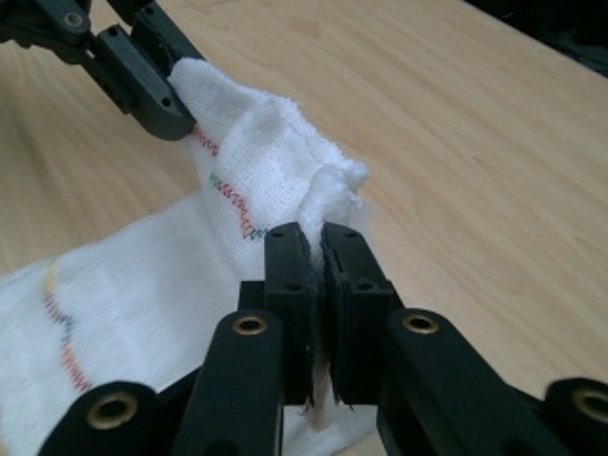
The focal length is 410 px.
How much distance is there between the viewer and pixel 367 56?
0.347 m

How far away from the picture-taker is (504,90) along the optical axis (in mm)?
336

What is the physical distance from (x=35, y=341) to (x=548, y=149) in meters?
0.327

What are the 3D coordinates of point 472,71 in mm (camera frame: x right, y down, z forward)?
(138, -129, 349)

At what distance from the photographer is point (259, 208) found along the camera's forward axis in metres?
0.105

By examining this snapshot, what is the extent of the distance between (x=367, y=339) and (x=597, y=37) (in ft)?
7.506

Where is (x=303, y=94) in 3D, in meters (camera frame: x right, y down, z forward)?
(-0.001, -0.098, 0.303)

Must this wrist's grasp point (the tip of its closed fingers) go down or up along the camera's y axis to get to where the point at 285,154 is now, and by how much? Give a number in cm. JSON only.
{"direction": "up", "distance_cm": 2.7}

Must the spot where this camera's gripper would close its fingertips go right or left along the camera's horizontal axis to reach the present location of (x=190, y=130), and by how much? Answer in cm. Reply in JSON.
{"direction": "left", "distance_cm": 4.1}

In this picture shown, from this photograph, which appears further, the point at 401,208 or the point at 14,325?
the point at 401,208

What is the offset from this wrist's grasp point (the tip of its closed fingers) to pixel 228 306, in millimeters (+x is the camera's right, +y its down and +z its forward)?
(-36, 30, 78)

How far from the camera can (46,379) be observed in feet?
0.530

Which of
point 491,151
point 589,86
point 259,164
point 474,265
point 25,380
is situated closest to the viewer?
point 259,164

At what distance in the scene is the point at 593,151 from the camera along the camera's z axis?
0.300m

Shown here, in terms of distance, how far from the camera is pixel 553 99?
336 mm

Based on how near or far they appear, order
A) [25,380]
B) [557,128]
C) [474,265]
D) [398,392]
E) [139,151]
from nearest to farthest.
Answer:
1. [398,392]
2. [25,380]
3. [474,265]
4. [139,151]
5. [557,128]

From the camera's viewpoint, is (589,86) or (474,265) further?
(589,86)

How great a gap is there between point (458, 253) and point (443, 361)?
180 millimetres

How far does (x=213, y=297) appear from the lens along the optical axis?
0.193 metres

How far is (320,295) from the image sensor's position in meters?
0.091

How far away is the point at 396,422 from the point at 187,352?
12.7 cm

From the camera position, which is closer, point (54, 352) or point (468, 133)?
point (54, 352)

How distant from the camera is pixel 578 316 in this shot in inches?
8.42

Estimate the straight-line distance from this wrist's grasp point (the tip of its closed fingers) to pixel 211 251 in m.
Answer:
0.108

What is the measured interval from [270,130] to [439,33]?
33.5 centimetres

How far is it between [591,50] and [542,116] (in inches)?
75.71

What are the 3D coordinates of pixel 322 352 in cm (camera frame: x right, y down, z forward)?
(0.4, 2.7, 8.9)
